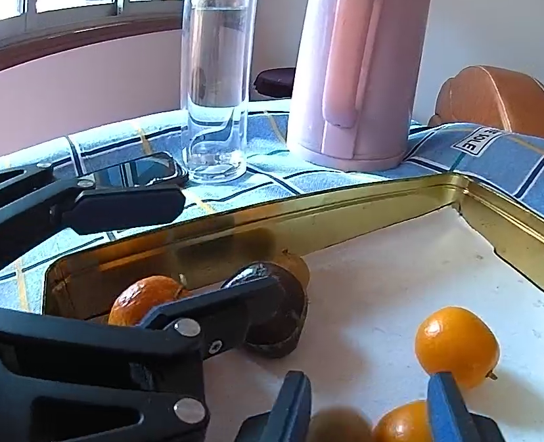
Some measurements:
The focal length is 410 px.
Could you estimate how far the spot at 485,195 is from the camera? About 26.4 cm from the camera.
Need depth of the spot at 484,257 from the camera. Roughly 25.7 cm.
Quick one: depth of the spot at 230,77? That's 34.2 cm.
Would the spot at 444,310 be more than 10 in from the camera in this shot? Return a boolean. false
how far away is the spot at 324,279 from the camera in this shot Roughly 23.6 cm.
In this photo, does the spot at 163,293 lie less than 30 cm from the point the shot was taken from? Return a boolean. true
